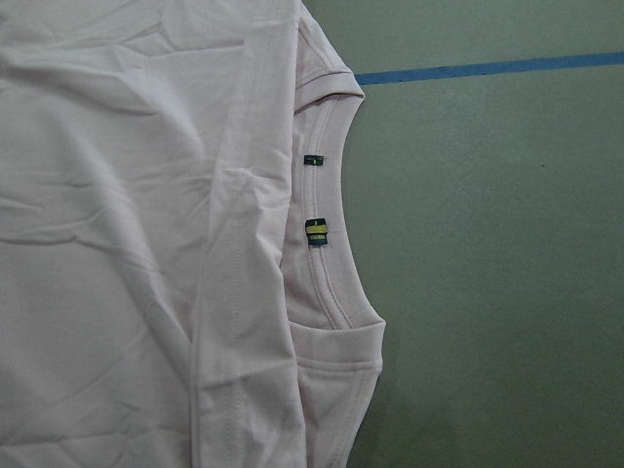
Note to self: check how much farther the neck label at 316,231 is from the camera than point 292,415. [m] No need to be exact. 0.04 m
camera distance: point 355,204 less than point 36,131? yes
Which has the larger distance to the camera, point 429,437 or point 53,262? point 53,262
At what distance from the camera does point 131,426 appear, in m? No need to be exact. 0.23 m
